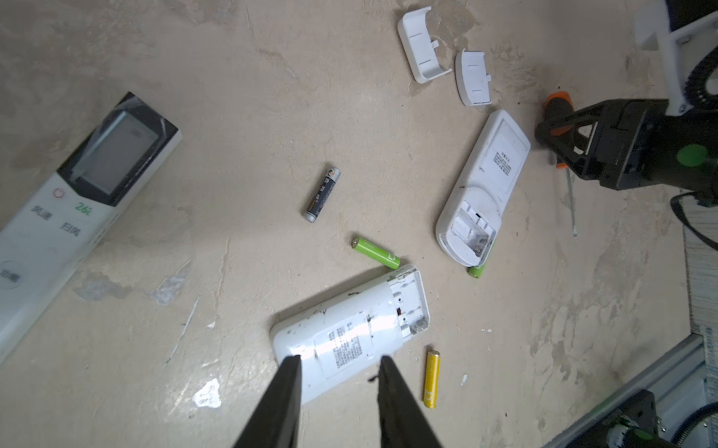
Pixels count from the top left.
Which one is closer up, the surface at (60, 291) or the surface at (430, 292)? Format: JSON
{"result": "surface at (60, 291)"}
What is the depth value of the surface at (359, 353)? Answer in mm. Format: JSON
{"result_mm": 212}
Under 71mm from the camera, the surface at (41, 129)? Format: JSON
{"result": false}
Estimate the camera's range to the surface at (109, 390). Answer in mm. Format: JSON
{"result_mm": 156}
